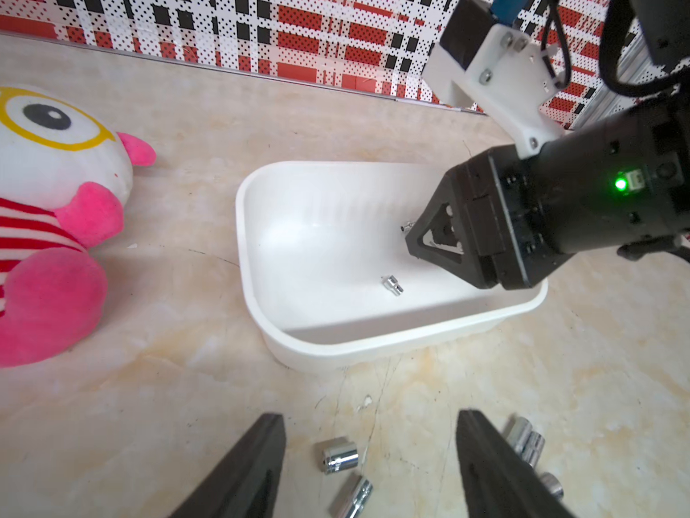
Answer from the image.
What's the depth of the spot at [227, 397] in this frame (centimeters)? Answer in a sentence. The spot at [227, 397] has a depth from the camera of 20.7 cm.
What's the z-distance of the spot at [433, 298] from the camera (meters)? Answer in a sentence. The distance between the lens and the spot at [433, 298] is 0.286 m.
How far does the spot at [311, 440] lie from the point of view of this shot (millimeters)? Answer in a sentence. The camera sees the spot at [311, 440] at a depth of 201 mm.
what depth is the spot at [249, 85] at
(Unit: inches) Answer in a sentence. Seen from the camera, the spot at [249, 85] lies at a depth of 18.0 in.
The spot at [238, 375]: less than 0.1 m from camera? No
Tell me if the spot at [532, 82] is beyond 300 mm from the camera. No
